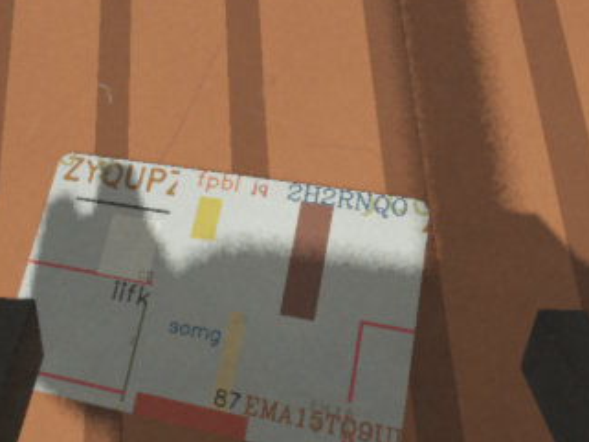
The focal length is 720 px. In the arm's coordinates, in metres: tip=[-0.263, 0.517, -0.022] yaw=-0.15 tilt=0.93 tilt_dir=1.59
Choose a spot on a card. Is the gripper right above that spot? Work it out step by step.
Card: at (232, 305)
Going straight down, the gripper lands at: (306, 358)
Error right in the picture ≈ -0.016 m
Error up in the picture ≈ 0.011 m
Picture right, in the arm's axes = (cos(yaw), sin(yaw)) = (cos(-0.15), sin(-0.15)) = (0.989, -0.149)
Picture up, in the arm's axes = (-sin(yaw), cos(yaw)) = (0.149, 0.989)
Move = error right · picture right + error up · picture up = -0.016 · (0.989, -0.149) + 0.011 · (0.149, 0.989) = (-0.014, 0.013) m
Goal = tip + move = (-0.263, 0.517) + (-0.014, 0.013) = (-0.277, 0.530) m
Distance to move = √((-0.014)² + 0.013²) = 0.019 m
Lined up (within 0.02 m)? 0.019 < 0.02, so yes
